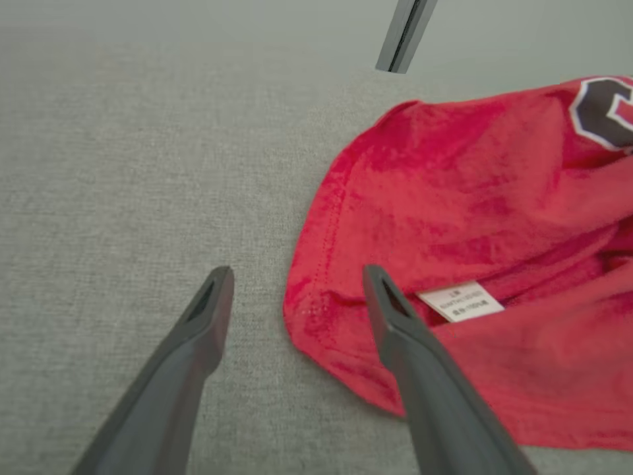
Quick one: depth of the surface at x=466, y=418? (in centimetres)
5.8 centimetres

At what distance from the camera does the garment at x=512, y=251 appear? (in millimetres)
141 millimetres

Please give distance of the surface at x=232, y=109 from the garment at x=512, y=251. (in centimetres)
18.6 centimetres

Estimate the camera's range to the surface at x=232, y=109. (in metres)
0.218 metres

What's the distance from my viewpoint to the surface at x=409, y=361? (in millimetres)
73 millimetres

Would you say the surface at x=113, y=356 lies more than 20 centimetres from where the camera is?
no

